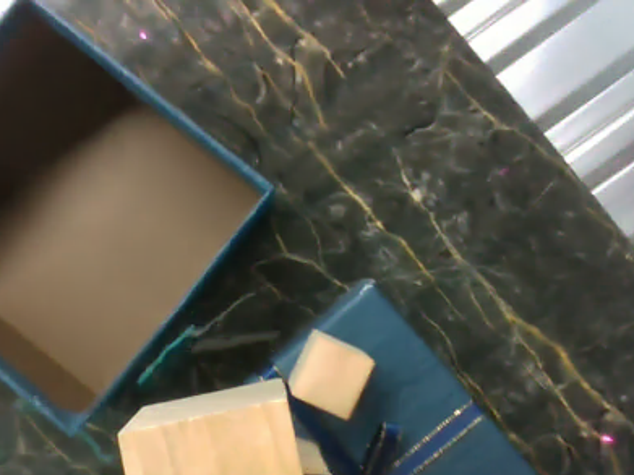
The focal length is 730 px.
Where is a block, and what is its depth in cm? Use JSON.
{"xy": [333, 370], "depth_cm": 33.0}
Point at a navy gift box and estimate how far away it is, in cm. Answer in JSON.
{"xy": [59, 208], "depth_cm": 39.4}
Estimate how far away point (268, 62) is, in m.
0.39
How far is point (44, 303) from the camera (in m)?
0.40
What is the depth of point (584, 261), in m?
0.39
